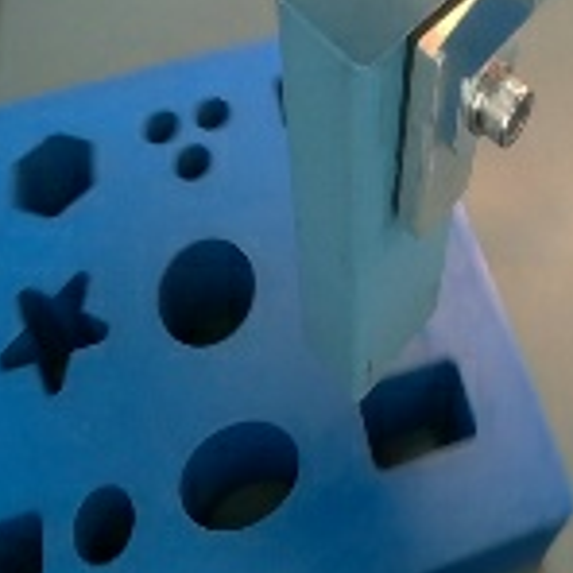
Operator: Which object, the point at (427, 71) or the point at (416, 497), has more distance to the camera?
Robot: point at (416, 497)
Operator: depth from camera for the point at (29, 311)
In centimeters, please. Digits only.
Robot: 28.0
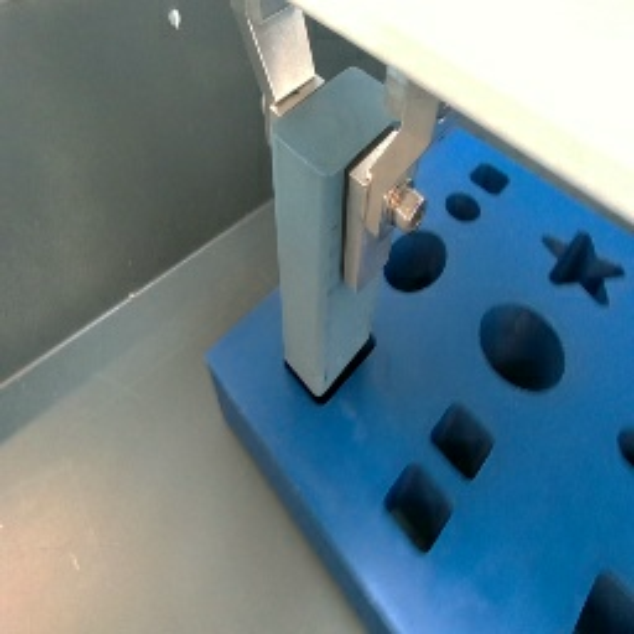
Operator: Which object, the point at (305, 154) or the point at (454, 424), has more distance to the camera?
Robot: point at (454, 424)
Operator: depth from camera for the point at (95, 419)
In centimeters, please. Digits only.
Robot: 23.7
